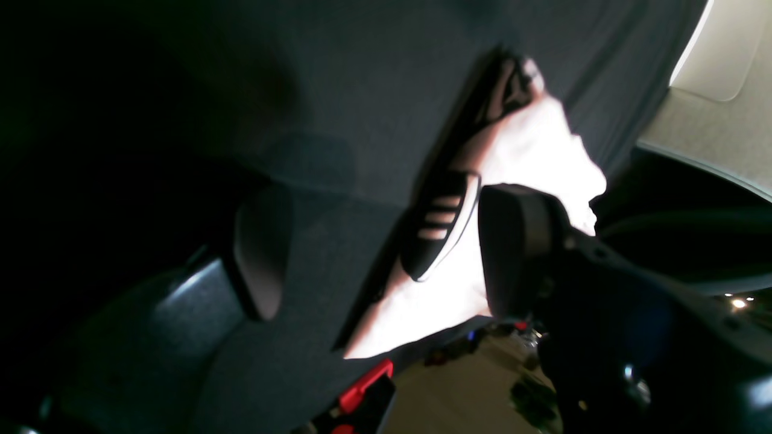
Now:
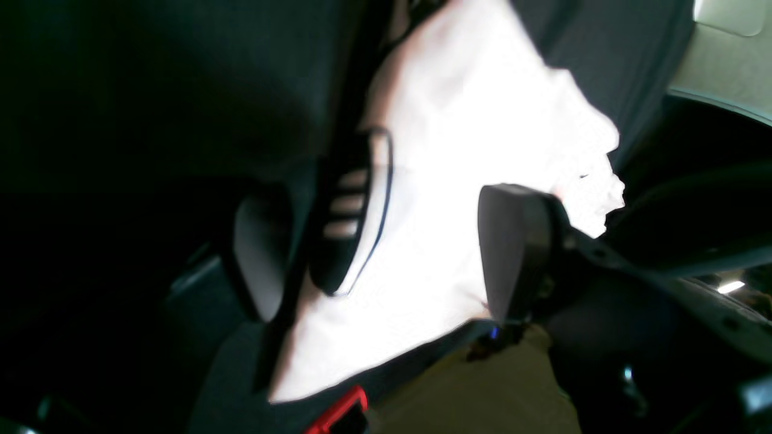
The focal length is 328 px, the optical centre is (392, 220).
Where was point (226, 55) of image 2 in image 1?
[404, 122]
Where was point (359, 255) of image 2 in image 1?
[441, 253]
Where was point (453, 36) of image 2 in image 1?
[528, 122]
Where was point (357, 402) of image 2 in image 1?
[384, 373]
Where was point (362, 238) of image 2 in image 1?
[447, 242]
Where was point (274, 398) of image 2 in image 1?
[349, 355]
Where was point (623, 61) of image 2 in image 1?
[610, 122]
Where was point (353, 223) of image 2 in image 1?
[443, 231]
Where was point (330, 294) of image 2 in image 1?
[415, 279]
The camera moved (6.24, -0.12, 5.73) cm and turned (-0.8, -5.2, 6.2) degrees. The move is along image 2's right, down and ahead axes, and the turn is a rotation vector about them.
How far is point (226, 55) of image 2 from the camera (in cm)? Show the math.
Match in image 1: (404, 122)
Lens distortion: small
With the camera's turn undone = (404, 122) rotated by (0.8, 5.2, -6.2) degrees = (423, 114)
Parallax in x = 423 - 226 = 197 px
Pixels from centre = 423 - 392 = 31 px
Depth = (focal length * move right - pixels from centre * move ahead) / parallax = (328 * 6.24 - 31 * 5.73) / 197 = (2046.72 - 177.63) / 197 = 1869.09 / 197 = 9.5 cm
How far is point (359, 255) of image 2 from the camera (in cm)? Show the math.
Match in image 1: (441, 253)
Lens distortion: small
With the camera's turn undone = (441, 253) rotated by (0.8, 5.2, -6.2) degrees = (475, 242)
Parallax in x = 475 - 359 = 116 px
Pixels from centre = 475 - 392 = 83 px
Depth = (focal length * move right - pixels from centre * move ahead) / parallax = (328 * 6.24 - 83 * 5.73) / 116 = (2046.72 - 475.59) / 116 = 1571.13 / 116 = 13.5 cm
